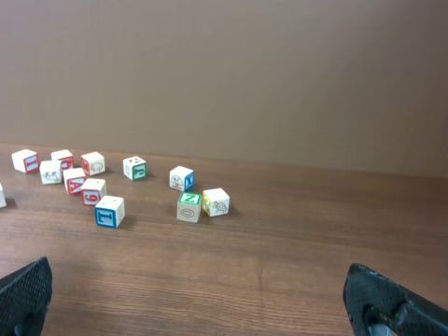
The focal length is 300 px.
[request] If the blue-lettered cube at (181, 174) were pushed straight away from the bird cube at (109, 211), which way would it move from the camera's view, right or left?
[reply] right
[request] To set a cup down right next to the bird cube at (109, 211), which side of the image should it go on, left or right?
[reply] left
